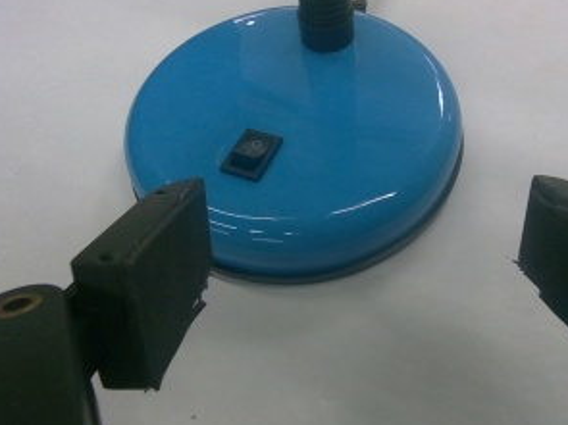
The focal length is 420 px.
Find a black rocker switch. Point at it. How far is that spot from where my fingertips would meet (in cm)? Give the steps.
Where the fingertips would meet: pixel (369, 229), depth ≈ 11.2 cm
Black rocker switch: pixel (251, 156), depth ≈ 15.0 cm
Forward = object depth - fingertip depth = 15.0 - 11.2 = 3.8 cm
Right of the fingertips ≈ -3.9 cm
Down from the fingertips ≈ -2.4 cm
Straight-line distance = √(forward² + right² + down²) = √(3.8² + (-3.9)² + (-2.4)²) = 6.0 cm
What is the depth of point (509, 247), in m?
0.16
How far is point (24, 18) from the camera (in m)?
0.25
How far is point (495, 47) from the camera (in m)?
0.22
